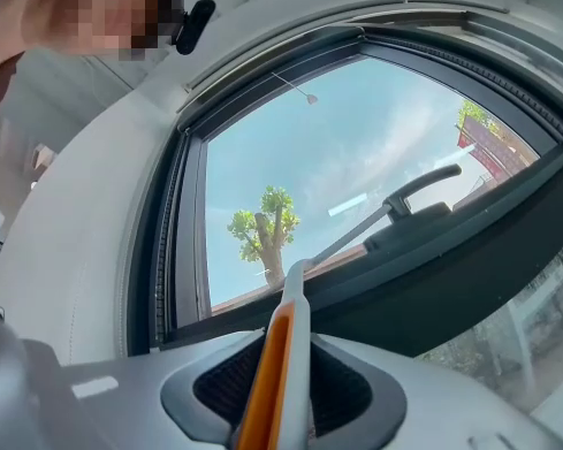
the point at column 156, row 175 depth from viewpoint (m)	0.454
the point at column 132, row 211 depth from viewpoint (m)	0.350
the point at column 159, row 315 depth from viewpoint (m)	0.238
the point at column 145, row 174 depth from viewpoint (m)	0.437
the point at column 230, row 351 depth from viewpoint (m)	0.065
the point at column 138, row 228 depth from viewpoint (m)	0.342
